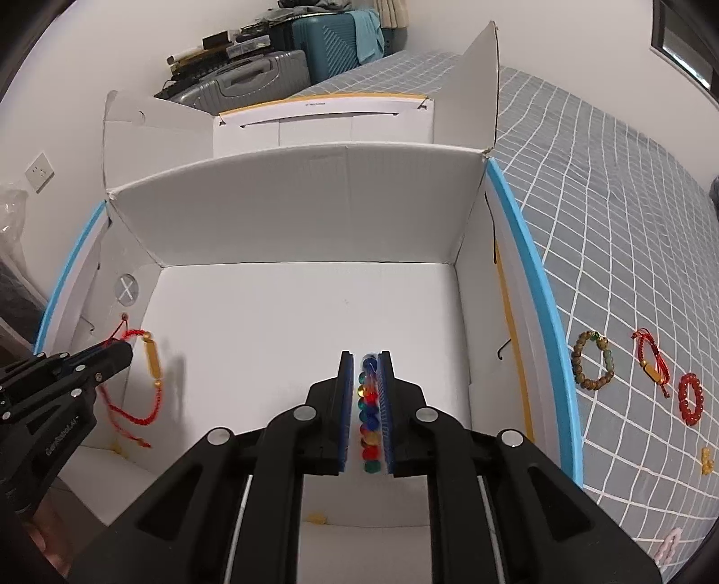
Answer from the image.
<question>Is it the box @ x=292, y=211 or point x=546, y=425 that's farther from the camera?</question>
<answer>the box @ x=292, y=211</answer>
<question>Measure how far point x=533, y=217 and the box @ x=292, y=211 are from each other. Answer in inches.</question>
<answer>11.6 inches</answer>
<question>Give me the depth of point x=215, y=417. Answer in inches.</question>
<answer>7.2 inches</answer>
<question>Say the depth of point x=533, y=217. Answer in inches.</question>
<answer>12.0 inches</answer>
